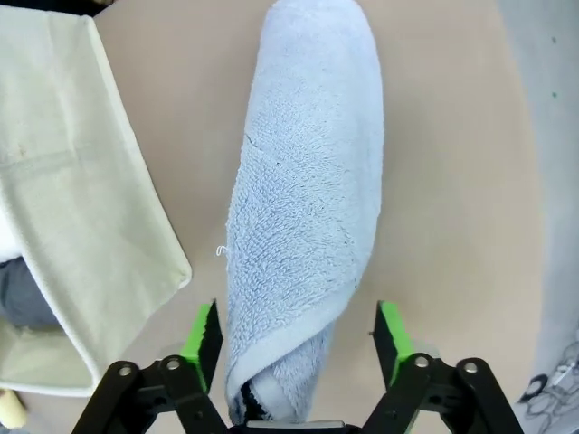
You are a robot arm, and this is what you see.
pixel [526, 411] distance to camera (millimeters): 339
pixel [263, 72] z-depth (millimeters): 162
the periwinkle-blue terry cone towel at [308, 181] camera range (millimeters): 123
pixel [35, 238] observed depth (millimeters): 137
camera range gap pixel [411, 299] over pixel [81, 248] (millimeters): 112
distance camera to pixel [157, 407] (millimeters): 92
